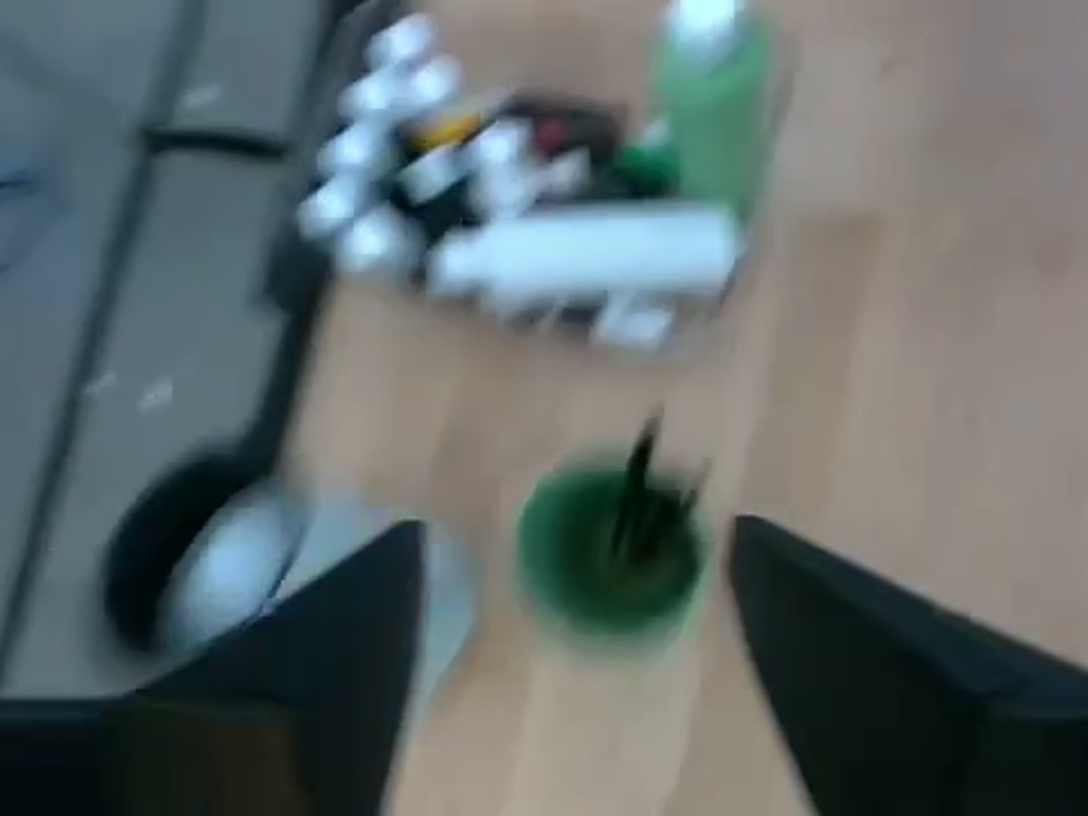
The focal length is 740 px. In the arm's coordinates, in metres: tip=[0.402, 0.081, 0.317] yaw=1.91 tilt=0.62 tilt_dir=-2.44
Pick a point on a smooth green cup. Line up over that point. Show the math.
Smooth green cup: at (610, 551)
Going straight down, the gripper lands at: (654, 570)
Gap right in the image ~ -0.020 m
Gap up in the image ~ 0.008 m
Image right, in the arm's axes = (cos(yaw), sin(yaw)) = (cos(1.91), sin(1.91)) = (-0.333, 0.943)
Image up, in the arm's axes = (-sin(yaw), cos(yaw)) = (-0.943, -0.333)
Move = gap right * image right + gap up * image up = -0.020 * (-0.333, 0.943) + 0.008 * (-0.943, -0.333) = (-0.001, -0.022) m
Goal = tip + move = (0.402, 0.081) + (-0.001, -0.022) = (0.401, 0.059) m
Length of the move = sqrt((-0.001)**2 + (-0.022)**2) = 0.022 m
Lined up before moving (within 0.02 m)? 0.022 >= 0.02, so no
